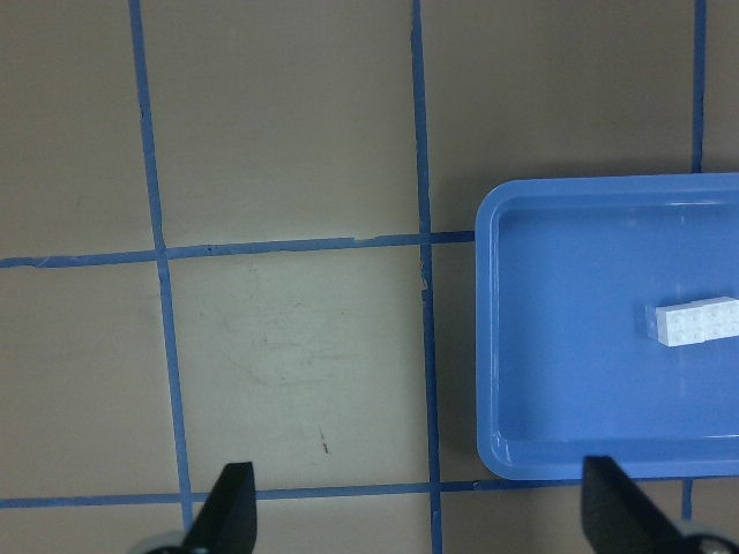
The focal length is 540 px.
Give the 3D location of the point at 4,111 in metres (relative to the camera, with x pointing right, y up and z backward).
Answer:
(-0.330, 0.151, -0.477)

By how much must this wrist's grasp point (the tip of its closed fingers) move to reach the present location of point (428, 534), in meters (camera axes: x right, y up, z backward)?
(0.043, -0.192, -0.362)

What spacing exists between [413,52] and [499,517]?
1.445 ft

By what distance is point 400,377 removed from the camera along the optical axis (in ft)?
1.653

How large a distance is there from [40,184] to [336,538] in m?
0.435

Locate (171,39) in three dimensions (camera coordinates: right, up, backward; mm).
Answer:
(-176, 209, -467)

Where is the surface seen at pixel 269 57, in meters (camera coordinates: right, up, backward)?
(-0.090, 0.194, -0.468)

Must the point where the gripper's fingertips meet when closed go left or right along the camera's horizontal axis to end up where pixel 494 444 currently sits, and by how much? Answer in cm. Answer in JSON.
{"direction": "right", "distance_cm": 9.8}

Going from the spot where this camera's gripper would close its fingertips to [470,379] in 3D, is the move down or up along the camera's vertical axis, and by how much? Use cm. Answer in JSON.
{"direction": "down", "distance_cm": 3.6}

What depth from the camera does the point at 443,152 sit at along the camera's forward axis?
18.75 inches

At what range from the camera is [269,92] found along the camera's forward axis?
47.2 cm

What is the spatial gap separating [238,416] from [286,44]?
1.126 feet

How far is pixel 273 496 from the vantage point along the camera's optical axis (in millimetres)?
522

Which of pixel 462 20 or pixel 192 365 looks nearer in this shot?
pixel 462 20

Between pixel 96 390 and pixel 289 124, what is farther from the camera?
pixel 96 390

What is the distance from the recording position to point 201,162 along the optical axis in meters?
0.481

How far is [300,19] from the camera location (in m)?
0.464

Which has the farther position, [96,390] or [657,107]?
[96,390]

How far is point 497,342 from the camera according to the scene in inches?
19.23

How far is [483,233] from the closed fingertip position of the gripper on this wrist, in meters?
0.316

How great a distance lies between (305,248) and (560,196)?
226 mm

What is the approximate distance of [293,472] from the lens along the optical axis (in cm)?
51.8

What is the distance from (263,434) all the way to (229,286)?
0.146 metres

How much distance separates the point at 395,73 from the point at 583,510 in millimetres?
406

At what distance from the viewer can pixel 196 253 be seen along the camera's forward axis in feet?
1.616
